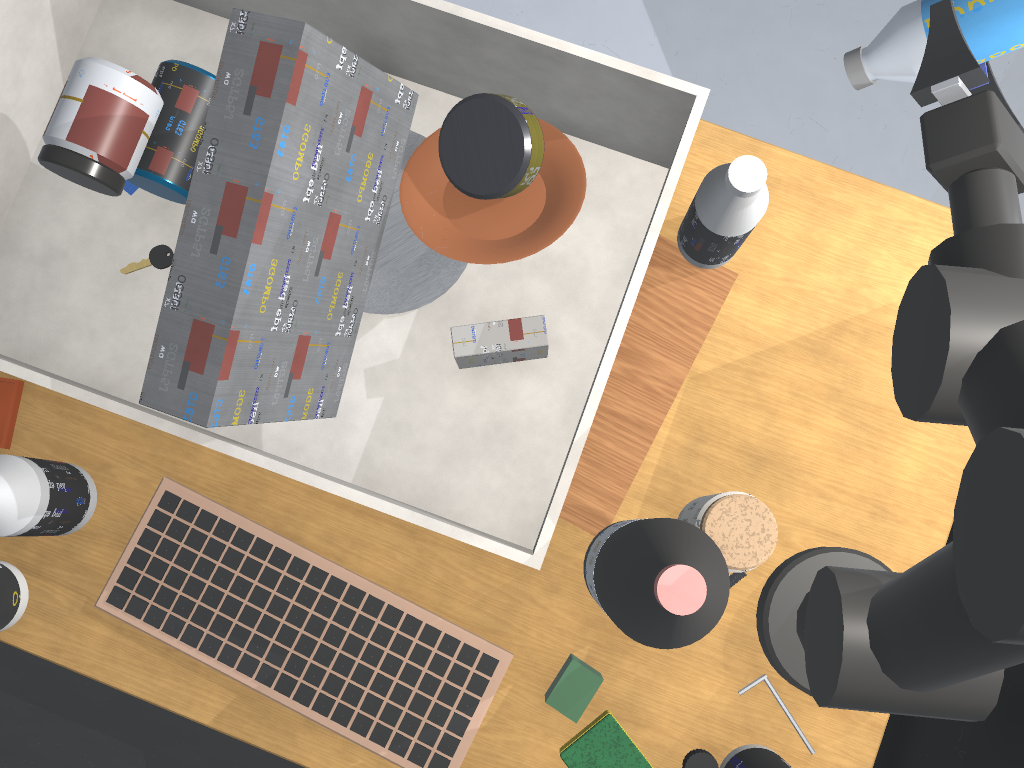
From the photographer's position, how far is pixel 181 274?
71.8cm

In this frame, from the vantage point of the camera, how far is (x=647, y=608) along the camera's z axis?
0.651 metres

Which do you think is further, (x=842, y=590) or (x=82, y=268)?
(x=82, y=268)

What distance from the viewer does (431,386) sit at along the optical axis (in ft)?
3.115

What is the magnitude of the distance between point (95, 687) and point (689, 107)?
0.851m

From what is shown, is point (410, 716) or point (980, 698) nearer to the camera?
point (980, 698)

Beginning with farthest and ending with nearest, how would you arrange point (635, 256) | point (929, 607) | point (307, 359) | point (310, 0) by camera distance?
point (635, 256)
point (310, 0)
point (307, 359)
point (929, 607)

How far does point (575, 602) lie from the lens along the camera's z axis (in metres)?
0.923

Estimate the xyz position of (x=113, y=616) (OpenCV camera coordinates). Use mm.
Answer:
(-358, 209, 917)

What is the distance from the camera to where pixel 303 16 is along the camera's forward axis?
93.3 centimetres

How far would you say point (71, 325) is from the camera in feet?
3.164

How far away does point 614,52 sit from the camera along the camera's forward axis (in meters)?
1.798

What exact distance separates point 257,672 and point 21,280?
43.4 cm

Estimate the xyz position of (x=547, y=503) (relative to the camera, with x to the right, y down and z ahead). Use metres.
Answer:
(0.032, 0.109, 0.932)

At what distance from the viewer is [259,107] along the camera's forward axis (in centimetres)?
69.7

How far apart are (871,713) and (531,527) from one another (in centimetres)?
34.2

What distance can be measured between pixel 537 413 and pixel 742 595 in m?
0.248
